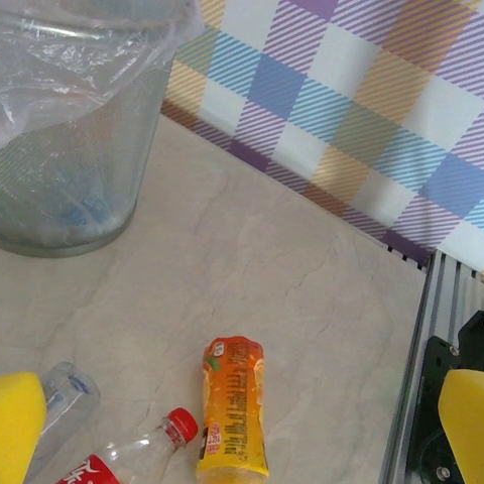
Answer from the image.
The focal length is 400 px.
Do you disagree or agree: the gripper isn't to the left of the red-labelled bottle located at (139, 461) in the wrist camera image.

agree

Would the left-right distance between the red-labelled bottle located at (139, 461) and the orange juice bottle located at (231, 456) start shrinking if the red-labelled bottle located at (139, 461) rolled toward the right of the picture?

yes

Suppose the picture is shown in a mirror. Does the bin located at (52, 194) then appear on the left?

no

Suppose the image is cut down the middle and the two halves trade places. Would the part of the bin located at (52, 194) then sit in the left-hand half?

no

